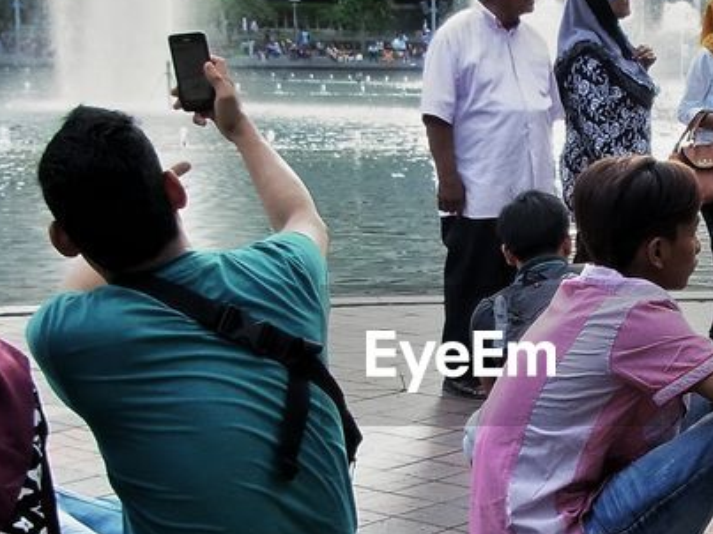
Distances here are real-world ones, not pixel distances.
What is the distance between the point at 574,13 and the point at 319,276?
4.58 m

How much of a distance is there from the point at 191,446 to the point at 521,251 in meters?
2.86

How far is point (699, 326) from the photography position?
9.71 meters

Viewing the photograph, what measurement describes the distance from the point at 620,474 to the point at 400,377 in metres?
5.05

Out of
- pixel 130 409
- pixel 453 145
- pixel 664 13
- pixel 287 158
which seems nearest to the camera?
pixel 130 409

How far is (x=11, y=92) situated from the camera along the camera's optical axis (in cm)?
4475

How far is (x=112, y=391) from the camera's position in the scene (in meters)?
3.19

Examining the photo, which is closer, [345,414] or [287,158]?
[345,414]

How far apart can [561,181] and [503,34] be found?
852mm

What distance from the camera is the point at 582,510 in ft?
12.3

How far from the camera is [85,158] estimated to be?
124 inches

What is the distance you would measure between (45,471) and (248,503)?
0.34 m

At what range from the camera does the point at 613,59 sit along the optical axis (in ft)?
25.4

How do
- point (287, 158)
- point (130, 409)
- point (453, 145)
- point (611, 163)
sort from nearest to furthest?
point (130, 409) < point (611, 163) < point (453, 145) < point (287, 158)

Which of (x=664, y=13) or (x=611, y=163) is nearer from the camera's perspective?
(x=611, y=163)

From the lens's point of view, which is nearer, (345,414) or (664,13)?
(345,414)

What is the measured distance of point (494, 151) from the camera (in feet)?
25.4

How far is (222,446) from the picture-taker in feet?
10.4

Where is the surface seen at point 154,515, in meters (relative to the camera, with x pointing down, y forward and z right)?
(0.43, 3.22, -0.34)

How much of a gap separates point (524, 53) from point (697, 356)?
14.1 feet

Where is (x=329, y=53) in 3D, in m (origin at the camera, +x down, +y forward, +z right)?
(-9.26, 81.19, -1.05)

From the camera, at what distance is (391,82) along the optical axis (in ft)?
190

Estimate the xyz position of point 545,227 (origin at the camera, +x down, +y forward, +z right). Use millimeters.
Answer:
(-129, 5814, 600)
